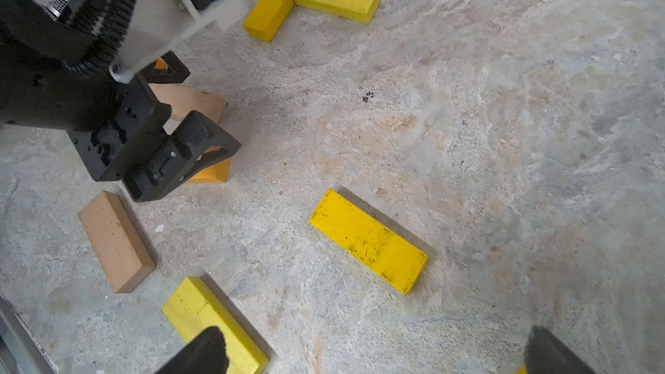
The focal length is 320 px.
<question>If the gripper moves 200 millimeters in the direction it points, is it still short of the yellow block @ (369, 241), or not?</question>
<answer>nope</answer>
